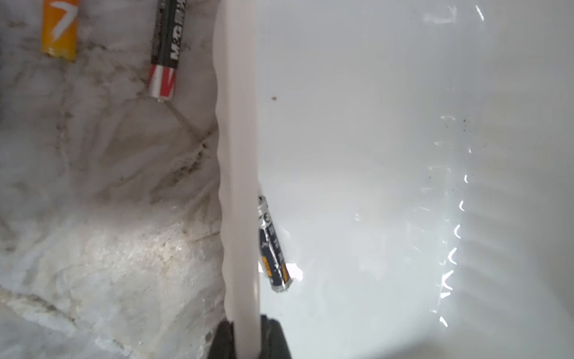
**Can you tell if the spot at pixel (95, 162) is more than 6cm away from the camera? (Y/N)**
Y

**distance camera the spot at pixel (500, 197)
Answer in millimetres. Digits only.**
173

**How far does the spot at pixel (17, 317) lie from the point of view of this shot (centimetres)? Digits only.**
11.6

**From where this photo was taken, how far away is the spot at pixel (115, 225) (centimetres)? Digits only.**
12.3

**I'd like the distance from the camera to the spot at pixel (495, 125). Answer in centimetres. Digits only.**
16.7

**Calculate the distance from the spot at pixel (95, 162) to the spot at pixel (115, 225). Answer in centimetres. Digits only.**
2.6

